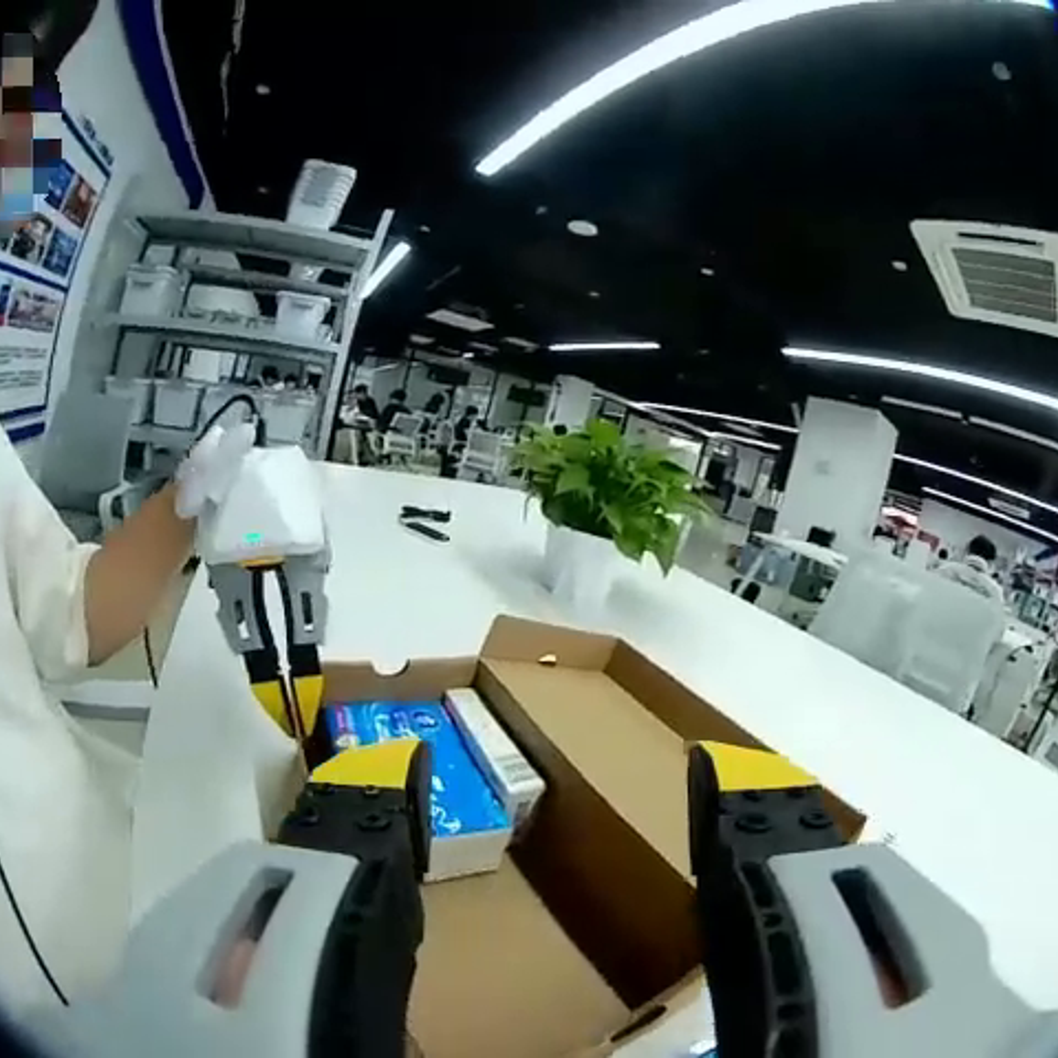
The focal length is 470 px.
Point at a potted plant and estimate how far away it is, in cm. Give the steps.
Position in the image: (611, 494)
Opposite edges: (549, 521), (691, 482)
Apparent span = sqrt((691 - 549)^2 + (521 - 482)^2) = 147 px
Physical span ≈ 26.1 cm
Distance = focal length * physical span / apparent span = 470 * 26.1 / 147 = 83.4 cm
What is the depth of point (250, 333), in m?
1.836
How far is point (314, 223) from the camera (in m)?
1.767
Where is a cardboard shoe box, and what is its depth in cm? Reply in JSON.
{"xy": [583, 898], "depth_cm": 22.8}
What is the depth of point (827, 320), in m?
2.802
